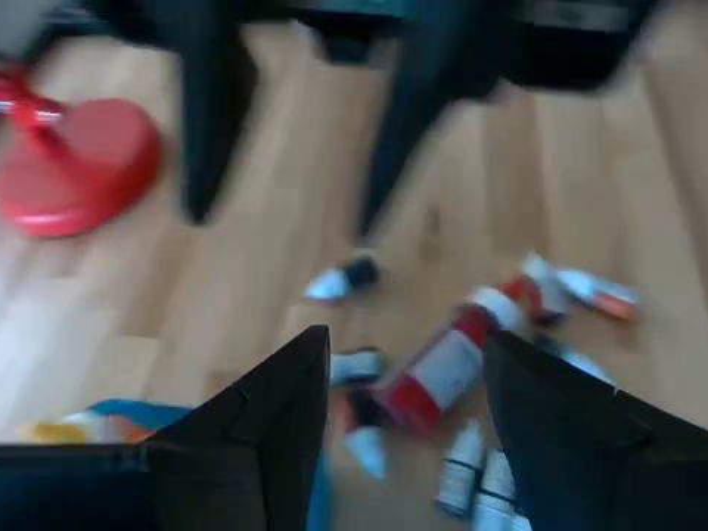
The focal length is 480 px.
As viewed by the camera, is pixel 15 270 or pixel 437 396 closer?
pixel 437 396

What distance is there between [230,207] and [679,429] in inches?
14.45

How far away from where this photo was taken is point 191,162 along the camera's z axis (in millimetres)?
129

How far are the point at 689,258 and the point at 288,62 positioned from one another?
1.326ft

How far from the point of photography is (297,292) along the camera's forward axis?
13.19 inches

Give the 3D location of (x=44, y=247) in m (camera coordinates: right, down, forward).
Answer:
(-0.256, -0.015, 0.403)

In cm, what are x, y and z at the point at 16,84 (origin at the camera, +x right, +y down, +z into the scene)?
(-26.2, -14.1, 37.9)

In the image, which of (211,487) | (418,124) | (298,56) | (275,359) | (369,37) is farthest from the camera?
(298,56)

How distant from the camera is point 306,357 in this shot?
8.8 centimetres

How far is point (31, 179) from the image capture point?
0.417 metres

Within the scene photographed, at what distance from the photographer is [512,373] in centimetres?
8.8

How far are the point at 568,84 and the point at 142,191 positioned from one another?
36.2 cm

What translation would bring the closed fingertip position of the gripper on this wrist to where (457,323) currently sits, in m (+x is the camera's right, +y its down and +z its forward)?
(0.045, 0.013, 0.160)

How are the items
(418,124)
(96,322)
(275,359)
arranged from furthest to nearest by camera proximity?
(96,322) > (418,124) > (275,359)

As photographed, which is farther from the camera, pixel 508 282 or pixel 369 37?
pixel 508 282

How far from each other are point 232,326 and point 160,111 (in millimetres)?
275

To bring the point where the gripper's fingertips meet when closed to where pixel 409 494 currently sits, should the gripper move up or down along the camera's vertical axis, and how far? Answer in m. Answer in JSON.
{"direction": "down", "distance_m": 0.103}

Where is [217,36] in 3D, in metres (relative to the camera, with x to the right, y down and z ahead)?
(-0.037, -0.063, 0.132)

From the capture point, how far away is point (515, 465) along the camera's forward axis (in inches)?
3.48

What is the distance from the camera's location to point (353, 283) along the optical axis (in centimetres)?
31.7

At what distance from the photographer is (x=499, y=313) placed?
0.275 m

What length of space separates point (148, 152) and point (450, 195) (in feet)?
0.866

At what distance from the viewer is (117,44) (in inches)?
22.67

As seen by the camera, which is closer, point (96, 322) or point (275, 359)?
point (275, 359)

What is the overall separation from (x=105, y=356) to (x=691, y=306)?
1.251 ft

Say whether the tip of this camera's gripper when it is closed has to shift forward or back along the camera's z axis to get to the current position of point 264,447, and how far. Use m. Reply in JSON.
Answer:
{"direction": "back", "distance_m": 0.049}

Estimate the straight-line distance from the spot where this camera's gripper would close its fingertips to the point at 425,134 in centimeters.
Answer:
5.8
